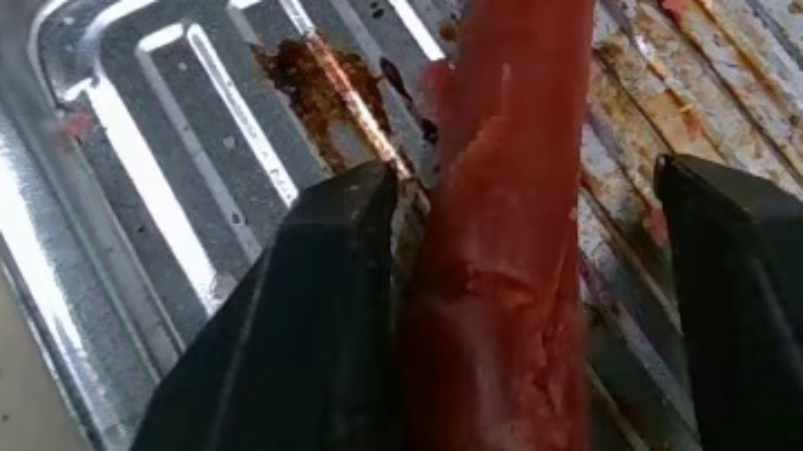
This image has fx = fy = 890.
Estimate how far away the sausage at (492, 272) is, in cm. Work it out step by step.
True span ≈ 1.6 cm
Opposite edges: (415, 272), (576, 272)
Span in the image = 576 − 415 = 161 px
Depth = focal length × true span ÷ span in the image = 890 × 1.6 ÷ 161 = 8.8 cm
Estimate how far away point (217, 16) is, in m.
0.117
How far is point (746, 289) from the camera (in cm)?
7.3
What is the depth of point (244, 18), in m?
0.117
